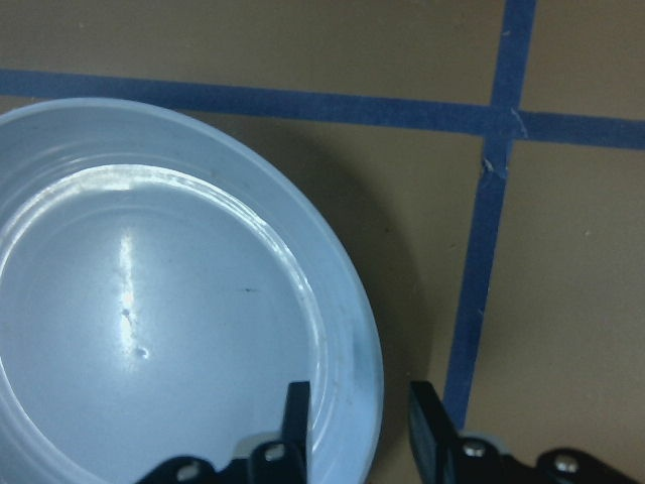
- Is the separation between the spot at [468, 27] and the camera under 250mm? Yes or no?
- Yes
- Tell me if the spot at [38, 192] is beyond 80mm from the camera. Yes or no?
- Yes
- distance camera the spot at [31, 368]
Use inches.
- 7.8in from the camera.
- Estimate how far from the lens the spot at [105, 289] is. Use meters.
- About 0.187m.
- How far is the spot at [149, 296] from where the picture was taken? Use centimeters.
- 18.5cm, roughly.
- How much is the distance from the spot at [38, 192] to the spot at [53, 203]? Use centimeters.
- It's about 0.7cm.
